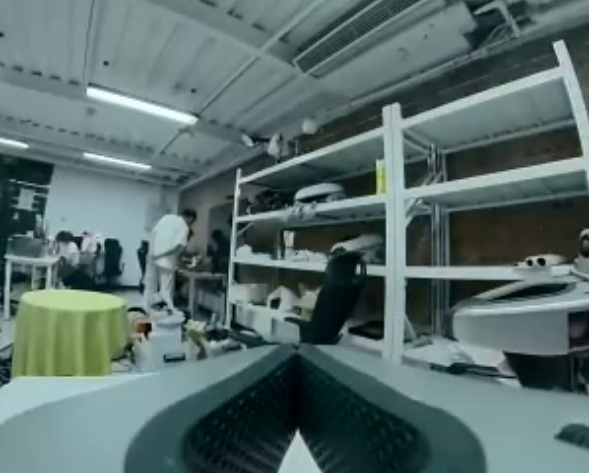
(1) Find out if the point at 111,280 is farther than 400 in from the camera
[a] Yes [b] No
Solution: [b] No
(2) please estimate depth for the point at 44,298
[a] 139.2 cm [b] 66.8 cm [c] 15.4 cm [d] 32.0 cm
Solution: [a] 139.2 cm
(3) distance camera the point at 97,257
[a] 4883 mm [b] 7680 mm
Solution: [a] 4883 mm
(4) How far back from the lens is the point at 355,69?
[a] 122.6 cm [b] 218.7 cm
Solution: [b] 218.7 cm
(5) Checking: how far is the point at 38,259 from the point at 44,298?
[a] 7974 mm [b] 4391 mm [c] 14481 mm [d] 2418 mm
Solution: [d] 2418 mm
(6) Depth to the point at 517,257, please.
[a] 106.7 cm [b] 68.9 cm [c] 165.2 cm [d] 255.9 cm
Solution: [c] 165.2 cm
